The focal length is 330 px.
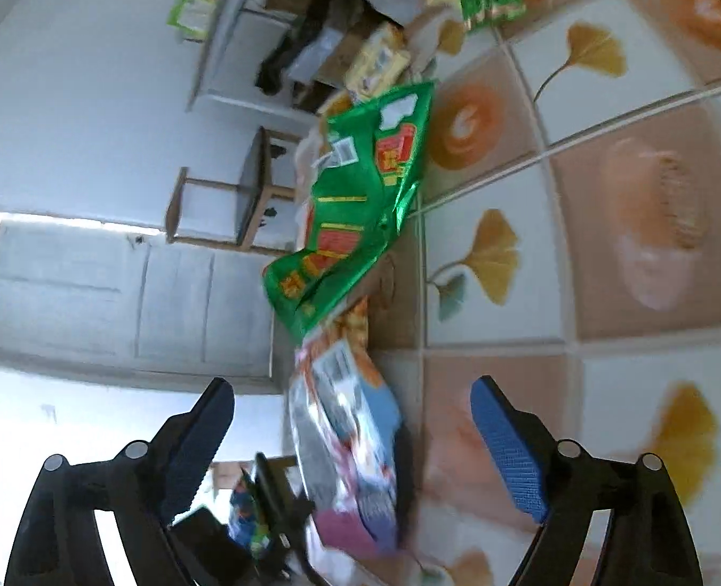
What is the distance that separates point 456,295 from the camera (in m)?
0.22

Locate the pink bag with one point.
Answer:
(350, 435)

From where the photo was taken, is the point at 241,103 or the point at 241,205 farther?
the point at 241,205

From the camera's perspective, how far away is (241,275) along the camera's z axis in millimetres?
1991

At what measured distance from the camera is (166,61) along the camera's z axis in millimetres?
1371

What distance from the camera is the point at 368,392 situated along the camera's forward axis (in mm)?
243

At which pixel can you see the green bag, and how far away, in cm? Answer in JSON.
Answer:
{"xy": [355, 201], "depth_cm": 30.2}

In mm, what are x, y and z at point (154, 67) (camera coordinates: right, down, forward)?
(-1208, -1348, 1342)

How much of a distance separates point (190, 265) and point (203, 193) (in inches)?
20.70

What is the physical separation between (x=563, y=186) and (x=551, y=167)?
15 mm

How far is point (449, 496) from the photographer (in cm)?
19.1

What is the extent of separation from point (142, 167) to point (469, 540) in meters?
1.98

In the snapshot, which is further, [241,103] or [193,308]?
[193,308]

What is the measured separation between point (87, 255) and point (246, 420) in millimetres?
1382

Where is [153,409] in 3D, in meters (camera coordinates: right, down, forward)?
(-1.155, 0.643, 1.506)

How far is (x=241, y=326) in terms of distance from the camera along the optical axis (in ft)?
6.57

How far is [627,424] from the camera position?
110 mm

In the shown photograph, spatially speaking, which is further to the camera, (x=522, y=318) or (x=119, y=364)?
(x=119, y=364)

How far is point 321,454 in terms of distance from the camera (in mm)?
280
